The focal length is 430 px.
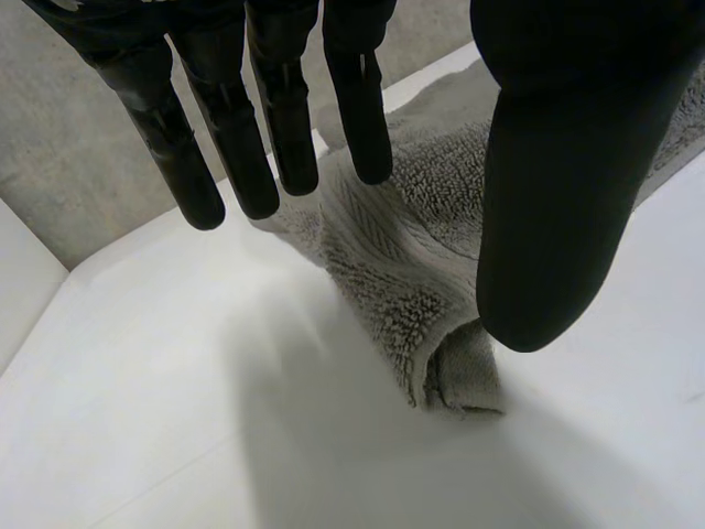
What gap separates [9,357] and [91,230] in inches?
10.30

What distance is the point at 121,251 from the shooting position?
55.3cm

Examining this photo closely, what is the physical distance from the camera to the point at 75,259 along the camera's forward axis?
0.630 m

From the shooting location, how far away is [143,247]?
1.730 feet

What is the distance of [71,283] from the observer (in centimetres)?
53.3

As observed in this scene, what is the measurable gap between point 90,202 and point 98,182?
0.031 metres

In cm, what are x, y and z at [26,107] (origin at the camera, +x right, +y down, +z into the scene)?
(-41.9, -20.7, 55.0)

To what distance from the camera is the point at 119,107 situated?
1.913 feet

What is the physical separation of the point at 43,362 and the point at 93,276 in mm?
180

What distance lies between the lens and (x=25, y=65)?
53.5 cm

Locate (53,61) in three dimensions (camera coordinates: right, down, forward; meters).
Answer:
(-0.380, -0.262, 0.543)

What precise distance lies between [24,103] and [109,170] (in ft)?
0.395

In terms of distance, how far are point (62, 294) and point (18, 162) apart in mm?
207

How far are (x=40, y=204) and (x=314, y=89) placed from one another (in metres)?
0.422

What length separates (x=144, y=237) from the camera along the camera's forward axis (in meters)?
0.570

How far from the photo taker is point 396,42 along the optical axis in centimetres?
67.6

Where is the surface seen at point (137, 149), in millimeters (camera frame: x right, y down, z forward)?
(-306, -168, 607)

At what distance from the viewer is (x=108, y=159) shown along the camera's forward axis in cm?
60.0
